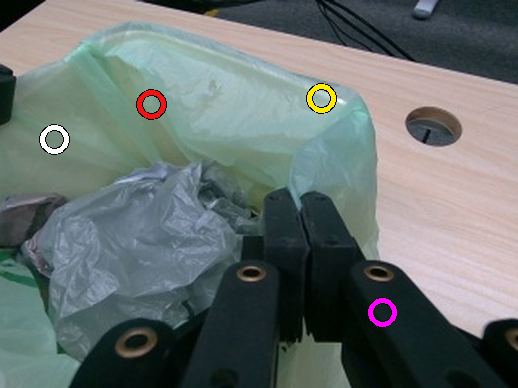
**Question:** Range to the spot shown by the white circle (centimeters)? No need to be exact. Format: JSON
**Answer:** {"estimate_cm": 19}

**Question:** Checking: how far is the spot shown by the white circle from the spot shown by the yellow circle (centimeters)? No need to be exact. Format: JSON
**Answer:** {"estimate_cm": 15}

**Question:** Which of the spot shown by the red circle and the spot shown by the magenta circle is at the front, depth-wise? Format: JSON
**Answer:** {"estimate": "spot shown by the magenta circle"}

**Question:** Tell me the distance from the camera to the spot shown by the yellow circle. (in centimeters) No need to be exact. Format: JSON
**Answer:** {"estimate_cm": 15}

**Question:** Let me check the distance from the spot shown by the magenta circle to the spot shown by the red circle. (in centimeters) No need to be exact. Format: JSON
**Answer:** {"estimate_cm": 16}

